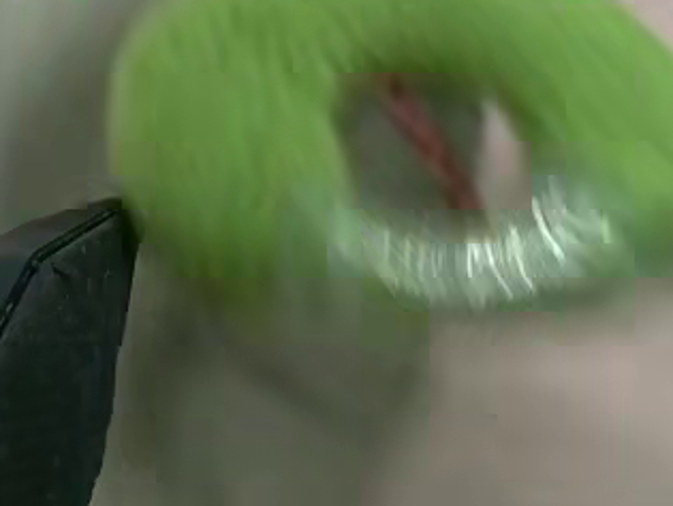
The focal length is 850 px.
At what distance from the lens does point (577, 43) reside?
3.84 inches

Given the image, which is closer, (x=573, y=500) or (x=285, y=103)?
(x=285, y=103)

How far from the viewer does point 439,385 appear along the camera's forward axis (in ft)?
1.034

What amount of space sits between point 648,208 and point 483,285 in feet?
0.068

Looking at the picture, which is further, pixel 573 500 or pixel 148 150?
pixel 573 500

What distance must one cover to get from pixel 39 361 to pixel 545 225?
5.6cm

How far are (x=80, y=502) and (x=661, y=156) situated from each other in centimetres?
7.2

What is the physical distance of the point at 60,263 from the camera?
81 mm

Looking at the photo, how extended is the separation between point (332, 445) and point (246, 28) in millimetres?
213

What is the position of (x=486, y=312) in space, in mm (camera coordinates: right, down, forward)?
(18, 7, 99)

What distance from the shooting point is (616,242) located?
0.095m

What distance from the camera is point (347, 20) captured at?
0.096m

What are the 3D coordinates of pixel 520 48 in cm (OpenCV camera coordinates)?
(2.2, -2.4, 9.8)

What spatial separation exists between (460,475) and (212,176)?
0.712 feet

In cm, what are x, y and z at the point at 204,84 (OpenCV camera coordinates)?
(-1.5, -1.9, 9.5)

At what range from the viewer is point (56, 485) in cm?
7.7

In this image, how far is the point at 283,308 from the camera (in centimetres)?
9.3

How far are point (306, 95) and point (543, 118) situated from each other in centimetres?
2.8

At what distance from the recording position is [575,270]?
97mm

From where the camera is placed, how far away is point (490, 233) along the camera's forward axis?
3.87 inches
